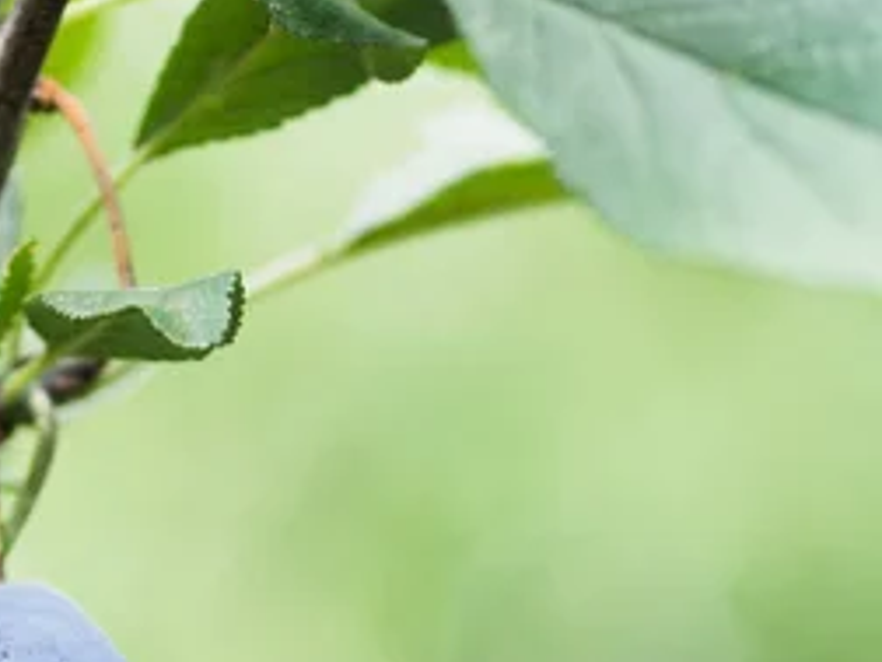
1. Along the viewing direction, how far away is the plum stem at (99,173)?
322 mm.
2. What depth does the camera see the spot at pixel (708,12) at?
263 mm.
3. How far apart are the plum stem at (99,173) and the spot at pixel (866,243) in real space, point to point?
92 mm.
